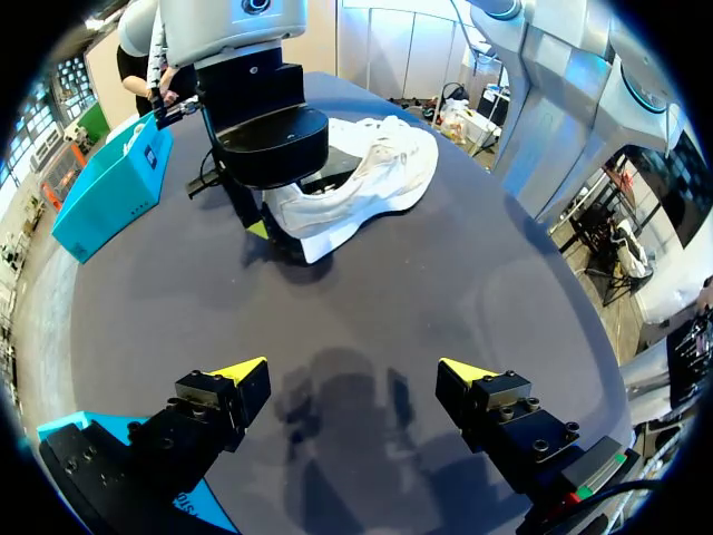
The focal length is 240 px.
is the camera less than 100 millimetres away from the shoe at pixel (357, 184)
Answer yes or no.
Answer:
No.
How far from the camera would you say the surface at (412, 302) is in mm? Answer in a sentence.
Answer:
As far as I can tell, the surface at (412, 302) is 263 millimetres from the camera.
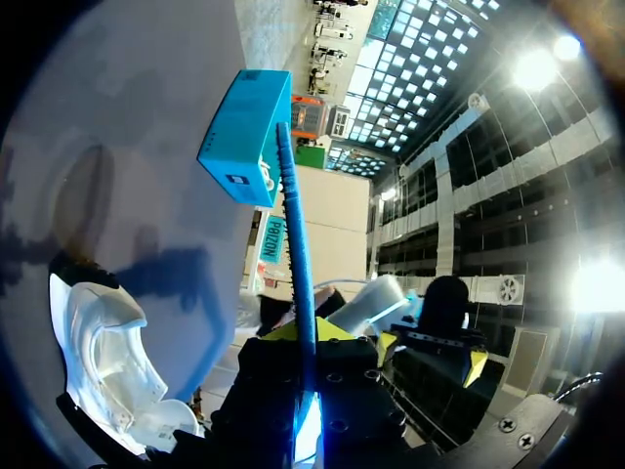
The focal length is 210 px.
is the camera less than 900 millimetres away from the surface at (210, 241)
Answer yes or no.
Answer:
Yes.
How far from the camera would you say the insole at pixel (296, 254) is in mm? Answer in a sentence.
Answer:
As far as I can tell, the insole at pixel (296, 254) is 86 millimetres from the camera.
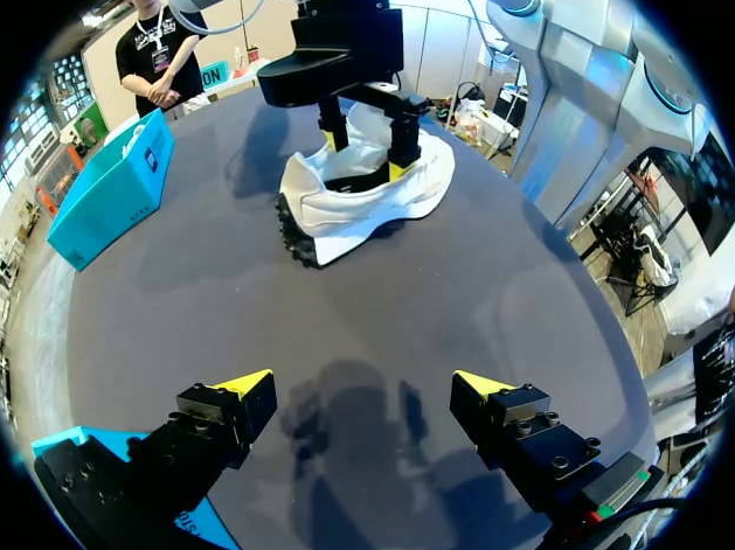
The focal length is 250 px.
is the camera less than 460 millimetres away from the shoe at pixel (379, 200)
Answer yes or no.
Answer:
Yes.
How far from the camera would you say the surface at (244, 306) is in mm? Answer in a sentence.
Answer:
As far as I can tell, the surface at (244, 306) is 258 millimetres from the camera.
